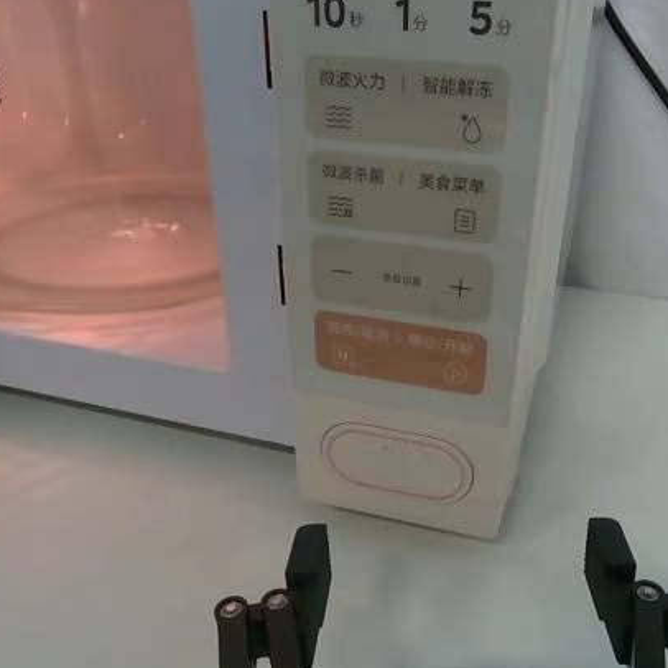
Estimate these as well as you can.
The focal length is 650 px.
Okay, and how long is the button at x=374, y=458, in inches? Roughly 2.2 inches.
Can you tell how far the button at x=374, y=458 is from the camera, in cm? Roughly 23.7 centimeters.
